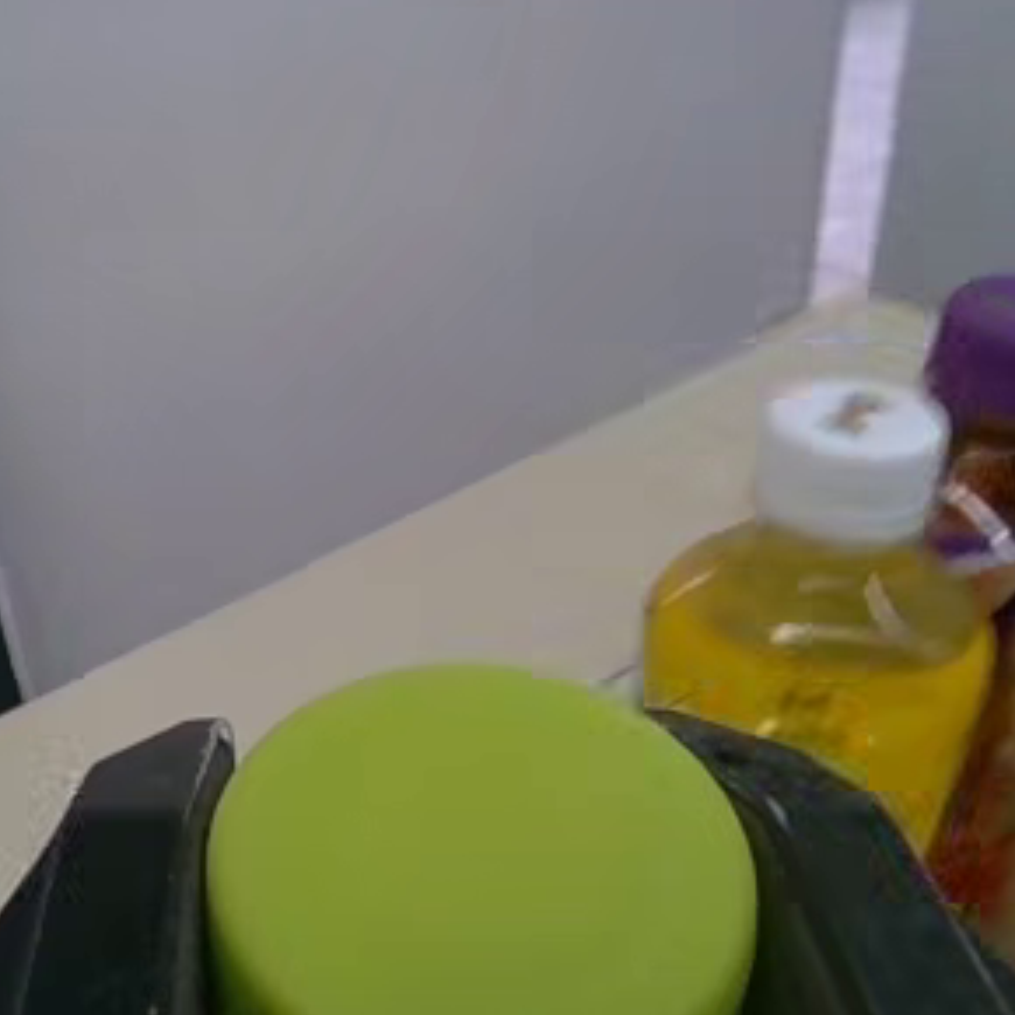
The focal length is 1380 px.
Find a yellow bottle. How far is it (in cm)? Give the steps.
Pixel: (817, 631)
Edges: (738, 525), (991, 660)
Apparent size = √((991 - 738)² + (660 - 525)²) = 287 px
Real size ≈ 5.1 cm
Distance = focal length × real size / apparent size = 1380 × 5.1 / 287 = 24.5 cm
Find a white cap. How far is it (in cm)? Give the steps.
Pixel: (848, 446)
Edges: (759, 445), (939, 475)
Apparent size = √((939 - 759)² + (475 - 445)²) = 182 px
Real size ≈ 3.0 cm
Distance = focal length × real size / apparent size = 1380 × 3.0 / 182 = 22.7 cm
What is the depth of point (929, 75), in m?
0.99
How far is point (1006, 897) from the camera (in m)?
0.30
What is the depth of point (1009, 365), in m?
0.26
